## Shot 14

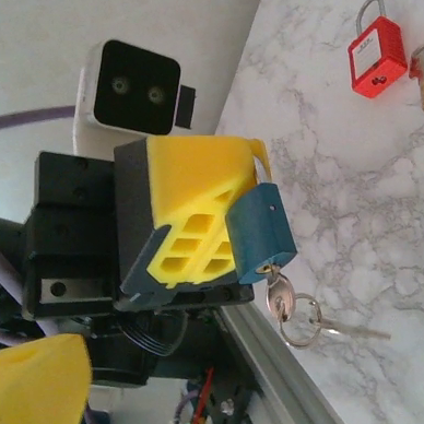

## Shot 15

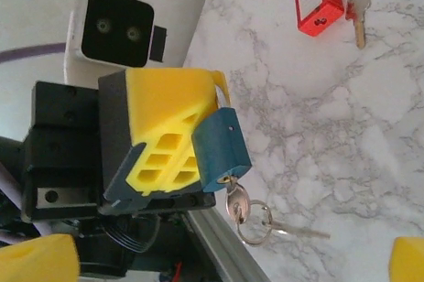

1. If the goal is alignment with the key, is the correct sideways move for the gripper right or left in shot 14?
Right.
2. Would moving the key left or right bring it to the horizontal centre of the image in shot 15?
Left.
